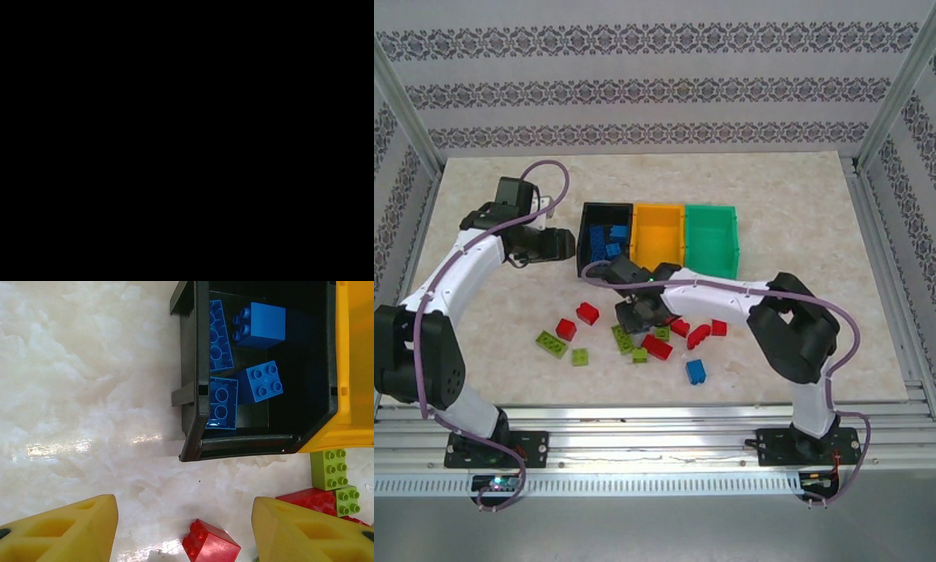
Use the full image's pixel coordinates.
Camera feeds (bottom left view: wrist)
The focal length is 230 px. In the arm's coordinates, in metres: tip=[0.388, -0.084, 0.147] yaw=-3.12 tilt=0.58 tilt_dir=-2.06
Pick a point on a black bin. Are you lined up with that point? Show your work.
Black bin: pixel (196, 428)
Spot straight below the gripper: (142, 464)
Gap right in the image: about 0.029 m
Gap up in the image: about 0.033 m
Image right, in the arm's axes = (cos(yaw), sin(yaw)) = (cos(-3.12), sin(-3.12)) = (-1.000, -0.022)
Image up, in the arm's axes = (-sin(yaw), cos(yaw)) = (0.022, -1.000)
Move = gap right * image right + gap up * image up = 0.029 * (-1.000, -0.022) + 0.033 * (0.022, -1.000) = (-0.028, -0.034) m
Target = tip + move = (0.388, -0.084) + (-0.028, -0.034) = (0.360, -0.118) m
Length of the move = sqrt((-0.028)^2 + (-0.034)^2) = 0.044 m
Lined up (within 0.02 m)? 0.044 >= 0.02, so no
